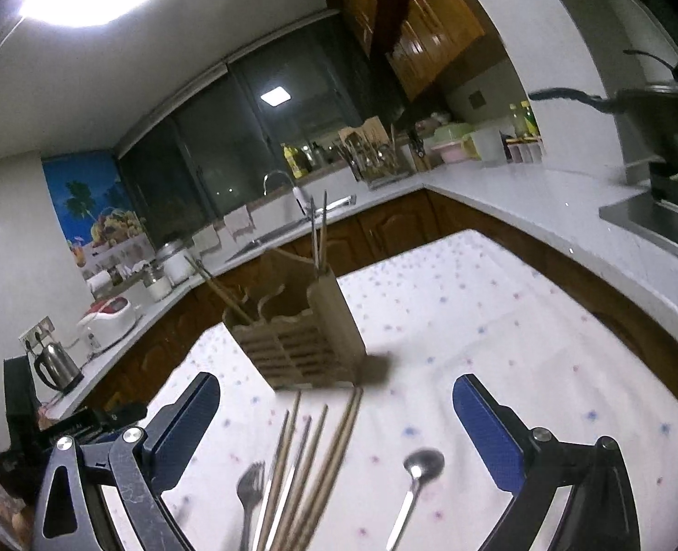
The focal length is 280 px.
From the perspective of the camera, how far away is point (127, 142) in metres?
1.808

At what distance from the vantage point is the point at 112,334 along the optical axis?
998mm

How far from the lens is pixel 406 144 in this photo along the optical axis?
1.557 m

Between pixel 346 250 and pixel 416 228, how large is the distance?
1.179 feet

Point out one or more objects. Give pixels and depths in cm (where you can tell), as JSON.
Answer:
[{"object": "slatted wooden utensil holder", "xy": [298, 334], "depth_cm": 31.3}, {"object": "kettle", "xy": [54, 368]}, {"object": "spoon", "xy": [417, 476], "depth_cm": 18.5}, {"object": "fork", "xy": [248, 487], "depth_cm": 22.9}]

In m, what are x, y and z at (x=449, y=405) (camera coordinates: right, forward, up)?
(0.109, 0.240, -0.125)

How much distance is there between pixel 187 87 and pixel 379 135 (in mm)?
1592

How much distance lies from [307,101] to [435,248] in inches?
67.82

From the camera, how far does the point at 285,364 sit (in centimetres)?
34.7

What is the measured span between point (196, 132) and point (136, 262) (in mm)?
1156

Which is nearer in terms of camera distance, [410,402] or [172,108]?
[410,402]

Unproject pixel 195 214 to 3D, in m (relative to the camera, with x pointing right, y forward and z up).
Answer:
(-1.183, 2.099, 0.524)

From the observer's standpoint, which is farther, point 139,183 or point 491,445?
point 139,183

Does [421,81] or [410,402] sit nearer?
[410,402]

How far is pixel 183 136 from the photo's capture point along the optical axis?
1.874 metres

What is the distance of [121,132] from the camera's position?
168.2 centimetres

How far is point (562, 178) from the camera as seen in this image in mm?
525

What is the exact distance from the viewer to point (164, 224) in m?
2.124
